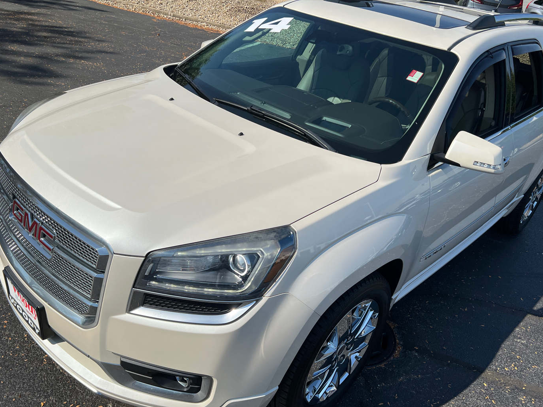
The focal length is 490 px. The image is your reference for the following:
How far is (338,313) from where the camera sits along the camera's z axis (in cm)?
216

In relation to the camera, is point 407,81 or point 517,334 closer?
point 407,81

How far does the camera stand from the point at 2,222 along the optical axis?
237 cm

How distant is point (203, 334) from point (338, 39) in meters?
2.15

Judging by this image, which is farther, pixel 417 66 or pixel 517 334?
pixel 517 334

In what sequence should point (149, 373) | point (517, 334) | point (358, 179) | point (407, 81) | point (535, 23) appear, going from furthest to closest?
point (535, 23) > point (517, 334) > point (407, 81) > point (358, 179) > point (149, 373)

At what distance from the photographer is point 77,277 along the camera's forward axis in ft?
6.37

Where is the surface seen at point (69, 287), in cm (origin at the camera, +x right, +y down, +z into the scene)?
(-82, 34, 198)

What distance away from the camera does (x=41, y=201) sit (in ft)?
6.60

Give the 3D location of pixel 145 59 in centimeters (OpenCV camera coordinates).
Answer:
(-214, -245, 832)

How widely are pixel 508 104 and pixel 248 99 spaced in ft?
6.06

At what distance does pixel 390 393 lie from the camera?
2762mm

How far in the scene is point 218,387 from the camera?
1.93m

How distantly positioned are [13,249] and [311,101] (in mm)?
1783

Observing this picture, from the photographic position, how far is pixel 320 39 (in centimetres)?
324

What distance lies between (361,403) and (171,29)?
10.4m

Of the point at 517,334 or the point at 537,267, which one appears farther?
the point at 537,267

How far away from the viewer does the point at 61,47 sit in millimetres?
8085

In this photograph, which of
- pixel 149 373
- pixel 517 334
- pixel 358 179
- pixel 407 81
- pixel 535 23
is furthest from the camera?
pixel 535 23

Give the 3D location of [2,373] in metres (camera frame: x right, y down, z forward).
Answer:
(-1.37, 0.86, 2.47)

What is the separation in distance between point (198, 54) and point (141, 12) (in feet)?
33.8

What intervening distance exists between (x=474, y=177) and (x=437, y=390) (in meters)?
1.31

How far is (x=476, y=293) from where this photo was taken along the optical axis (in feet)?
12.7
